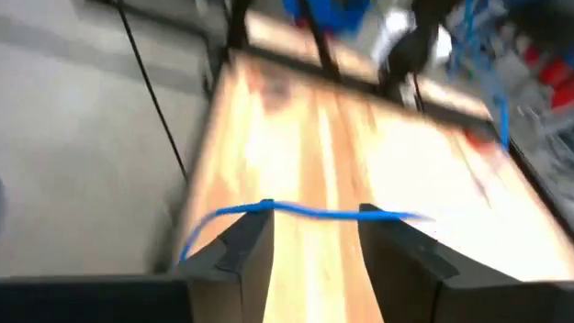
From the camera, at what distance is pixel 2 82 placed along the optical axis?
4.235 ft

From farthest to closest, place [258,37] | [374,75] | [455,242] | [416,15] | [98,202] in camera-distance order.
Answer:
[98,202]
[374,75]
[258,37]
[416,15]
[455,242]

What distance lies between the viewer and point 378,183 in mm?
501

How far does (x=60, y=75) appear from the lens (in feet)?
4.633

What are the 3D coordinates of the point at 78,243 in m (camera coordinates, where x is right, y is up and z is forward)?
(-0.699, -0.276, 0.994)

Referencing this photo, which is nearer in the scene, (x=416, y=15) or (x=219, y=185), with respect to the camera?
(x=219, y=185)

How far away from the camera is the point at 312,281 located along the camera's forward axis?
348 millimetres

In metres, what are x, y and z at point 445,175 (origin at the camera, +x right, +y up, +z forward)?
(0.315, -0.028, 0.582)

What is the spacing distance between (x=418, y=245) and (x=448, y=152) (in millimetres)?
658

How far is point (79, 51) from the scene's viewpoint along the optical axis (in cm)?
154.9

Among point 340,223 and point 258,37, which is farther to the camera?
point 258,37

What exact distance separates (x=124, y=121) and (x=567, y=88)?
3479mm

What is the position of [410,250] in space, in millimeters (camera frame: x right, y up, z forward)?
(29, -21, 69)

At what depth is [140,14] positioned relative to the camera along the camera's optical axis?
0.597 m

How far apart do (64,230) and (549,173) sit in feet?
9.015

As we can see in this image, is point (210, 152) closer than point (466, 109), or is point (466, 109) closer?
point (210, 152)

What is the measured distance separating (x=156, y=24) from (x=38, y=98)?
1.095 metres

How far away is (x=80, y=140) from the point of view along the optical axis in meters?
1.236

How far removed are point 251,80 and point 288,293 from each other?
1.293 ft

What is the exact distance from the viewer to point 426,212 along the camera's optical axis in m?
0.493

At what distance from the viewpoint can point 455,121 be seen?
72.2cm

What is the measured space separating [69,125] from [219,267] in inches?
59.90

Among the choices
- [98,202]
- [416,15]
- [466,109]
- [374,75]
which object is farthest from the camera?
[98,202]
